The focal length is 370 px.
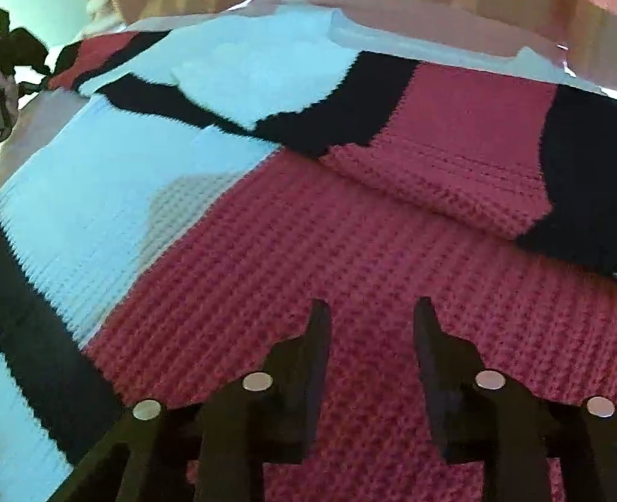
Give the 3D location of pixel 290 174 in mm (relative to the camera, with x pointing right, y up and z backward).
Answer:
(-10, 39, -187)

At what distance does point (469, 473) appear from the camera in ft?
0.31

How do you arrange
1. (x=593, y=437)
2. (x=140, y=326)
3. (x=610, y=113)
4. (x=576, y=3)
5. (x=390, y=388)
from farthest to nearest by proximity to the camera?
(x=576, y=3) → (x=610, y=113) → (x=140, y=326) → (x=390, y=388) → (x=593, y=437)

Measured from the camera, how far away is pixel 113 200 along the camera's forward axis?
198mm

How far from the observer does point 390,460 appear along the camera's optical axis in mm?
104

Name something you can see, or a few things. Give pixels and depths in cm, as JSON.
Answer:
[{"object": "knitted sweater", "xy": [370, 267], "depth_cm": 14.8}]

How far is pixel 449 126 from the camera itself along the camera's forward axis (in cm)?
19.0

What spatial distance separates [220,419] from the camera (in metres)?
0.07

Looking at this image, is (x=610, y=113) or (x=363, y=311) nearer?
(x=363, y=311)

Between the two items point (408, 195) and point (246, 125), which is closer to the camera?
point (408, 195)

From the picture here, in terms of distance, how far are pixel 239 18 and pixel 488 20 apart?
27.8 centimetres

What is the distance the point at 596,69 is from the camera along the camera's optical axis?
0.22 metres

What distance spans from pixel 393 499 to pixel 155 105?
290 mm

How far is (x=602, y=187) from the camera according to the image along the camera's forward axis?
0.475ft

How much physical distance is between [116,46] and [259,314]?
0.45 meters

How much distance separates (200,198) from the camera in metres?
0.19

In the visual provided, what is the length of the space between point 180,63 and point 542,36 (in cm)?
37.2

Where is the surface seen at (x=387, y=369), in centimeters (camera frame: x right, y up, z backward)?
(2.7, -4.2, -12.3)
